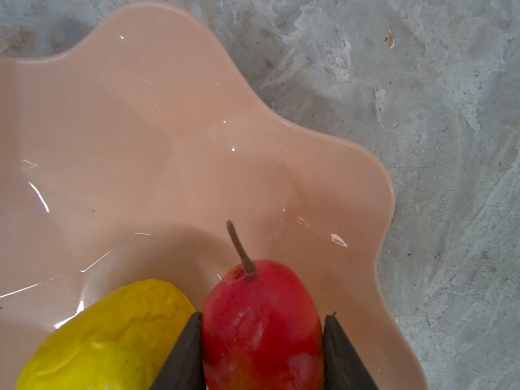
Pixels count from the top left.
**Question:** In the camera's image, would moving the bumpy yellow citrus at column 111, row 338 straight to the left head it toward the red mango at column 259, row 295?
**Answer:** no

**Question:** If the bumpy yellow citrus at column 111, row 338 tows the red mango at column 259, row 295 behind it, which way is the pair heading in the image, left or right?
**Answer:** left

